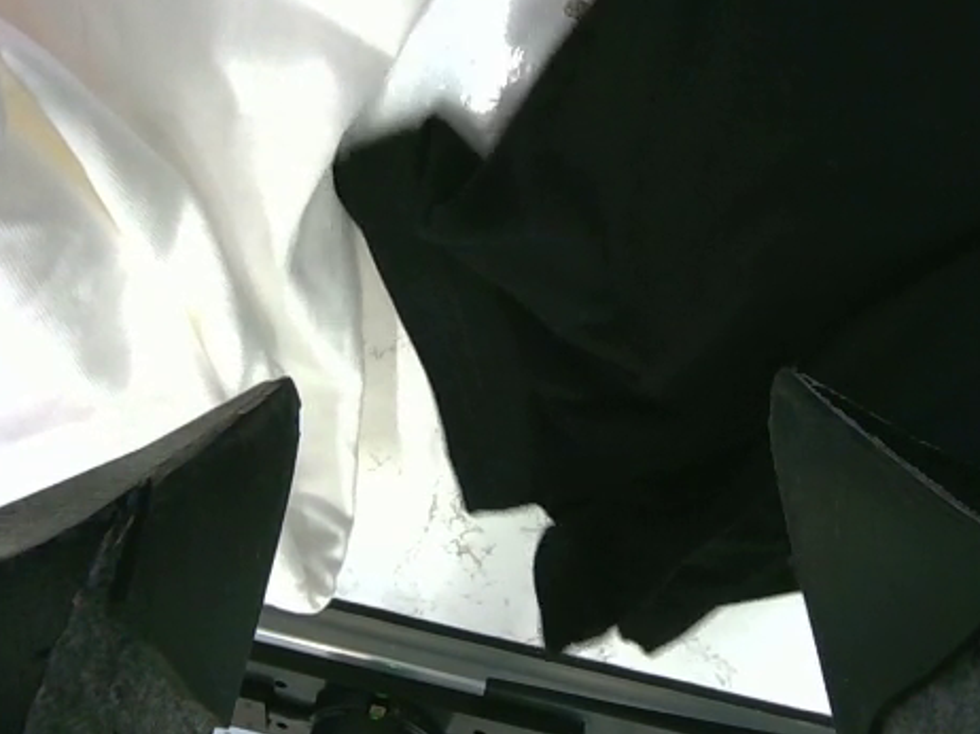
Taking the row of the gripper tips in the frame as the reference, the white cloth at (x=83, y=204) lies above it.
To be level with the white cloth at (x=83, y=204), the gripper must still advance 1.4 inches.
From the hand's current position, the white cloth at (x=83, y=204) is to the left.
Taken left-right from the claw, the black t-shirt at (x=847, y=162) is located 3.3 inches right.
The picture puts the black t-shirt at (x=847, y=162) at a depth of 8.7 inches.
